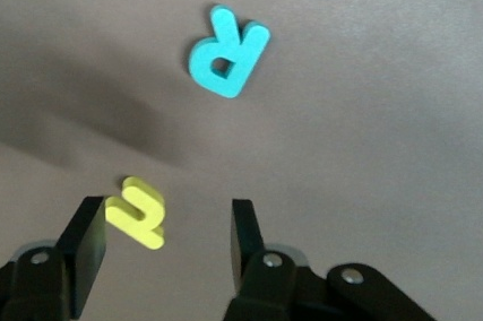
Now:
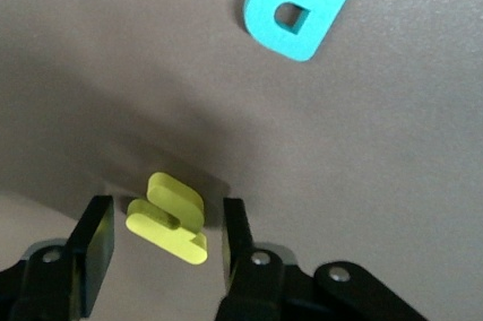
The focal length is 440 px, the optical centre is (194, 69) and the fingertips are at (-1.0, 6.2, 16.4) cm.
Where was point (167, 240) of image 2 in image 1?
[134, 229]
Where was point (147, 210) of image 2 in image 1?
[120, 205]
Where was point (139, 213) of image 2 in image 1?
[114, 206]
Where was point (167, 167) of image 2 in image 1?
[137, 171]
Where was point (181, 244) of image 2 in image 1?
[144, 233]
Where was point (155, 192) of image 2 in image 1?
[128, 191]
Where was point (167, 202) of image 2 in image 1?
[137, 200]
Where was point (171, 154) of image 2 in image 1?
[140, 160]
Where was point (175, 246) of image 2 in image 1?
[140, 235]
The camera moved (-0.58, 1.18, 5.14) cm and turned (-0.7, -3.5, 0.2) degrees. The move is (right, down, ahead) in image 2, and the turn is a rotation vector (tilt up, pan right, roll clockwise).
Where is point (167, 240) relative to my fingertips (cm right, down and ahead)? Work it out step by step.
In image 1: (134, 229)
Lens distortion: small
Corrected for the turn = (134, 229) rotated by (0.7, 3.5, -0.2) degrees = (162, 222)
Shift in y = 222 - 240 = -18 px
Pixels from centre = 222 - 69 = 153 px
Depth = (focal length * move down - pixels from centre * move ahead) / shift = (440 * 1.18 - 153 * 5.14) / (-18) = (519.2 - 786.42) / (-18) = -267.22 / (-18) = 14.8 cm
Right of the camera = (x - centre x) * depth / focal length = (167 - 194) * 14.8 / 440 = -0.9 cm
Down from the camera = (y - centre y) * depth / focal length = (240 - 69) * 14.8 / 440 = 5.8 cm
From the fingertips = (right, down, depth) - fingertips = (-0.9, 5.8, 14.8) - (-1.0, 6.2, 16.4) = (0.1, -0.4, -1.6) cm
Between the fingers? yes
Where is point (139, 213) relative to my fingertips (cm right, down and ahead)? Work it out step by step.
In image 1: (114, 206)
Lens distortion: small, but the parallax is too slight for a reliable depth
Estimated depth ≈ 15.3 cm
Right of the camera = (x - centre x) * depth / focal length = (139 - 194) * 15.3 / 440 = -1.9 cm
Down from the camera = (y - centre y) * depth / focal length = (213 - 69) * 15.3 / 440 = 5.0 cm
From the fingertips = (right, down, depth) - fingertips = (-1.9, 5.0, 15.3) - (-1.0, 6.2, 16.4) = (-0.9, -1.2, -1.1) cm
Between the fingers? maybe
